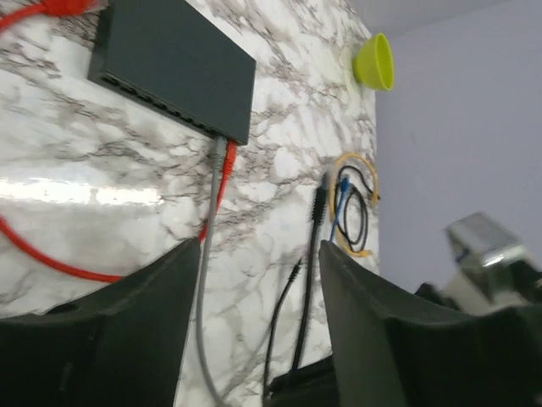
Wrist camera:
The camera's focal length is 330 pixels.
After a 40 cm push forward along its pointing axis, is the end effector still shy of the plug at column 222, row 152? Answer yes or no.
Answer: no
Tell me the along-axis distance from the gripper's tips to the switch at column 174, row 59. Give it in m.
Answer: 0.19 m
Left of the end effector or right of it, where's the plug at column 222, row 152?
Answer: left
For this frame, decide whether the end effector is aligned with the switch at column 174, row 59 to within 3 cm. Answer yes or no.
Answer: no
